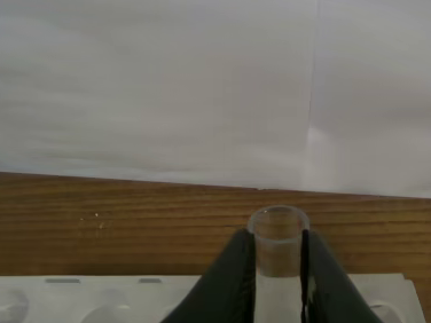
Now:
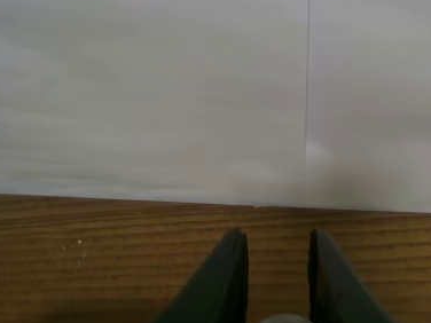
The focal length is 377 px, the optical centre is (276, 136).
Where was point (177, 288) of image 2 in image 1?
[188, 255]
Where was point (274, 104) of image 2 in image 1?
[282, 91]
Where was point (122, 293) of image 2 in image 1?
[137, 259]
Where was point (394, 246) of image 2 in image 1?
[384, 224]
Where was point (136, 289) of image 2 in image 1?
[151, 255]
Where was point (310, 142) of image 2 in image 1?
[312, 127]
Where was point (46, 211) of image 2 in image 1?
[63, 188]
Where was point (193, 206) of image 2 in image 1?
[201, 187]
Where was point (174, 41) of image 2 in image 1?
[200, 31]
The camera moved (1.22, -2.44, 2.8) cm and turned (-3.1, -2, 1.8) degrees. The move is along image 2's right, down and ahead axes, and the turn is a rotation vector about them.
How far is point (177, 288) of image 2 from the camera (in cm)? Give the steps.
Same point in image 1: (188, 255)
Lens distortion: small
With the camera's turn undone = (188, 255) rotated by (3.1, 2, -1.8) degrees = (206, 235)
Shift in y = 235 - 288 = -53 px
Pixels from centre = 235 - 136 = 99 px
Depth = (focal length * move down - pixels from centre * move ahead) / shift = (377 * (-2.44) - 99 * 2.8) / (-53) = (-919.88 - 277.2) / (-53) = -1197.08 / (-53) = 22.6 cm
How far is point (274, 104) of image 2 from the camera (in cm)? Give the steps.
Same point in image 1: (282, 91)
Lens distortion: small
With the camera's turn undone = (282, 91) rotated by (3.1, 2, -1.8) degrees = (294, 70)
Shift in y = 70 - 104 = -34 px
Pixels from centre = 70 - 136 = -66 px
Depth = (focal length * move down - pixels from centre * move ahead) / shift = (377 * (-2.44) - (-66) * 2.8) / (-34) = (-919.88 - (-184.8)) / (-34) = -735.08 / (-34) = 21.6 cm
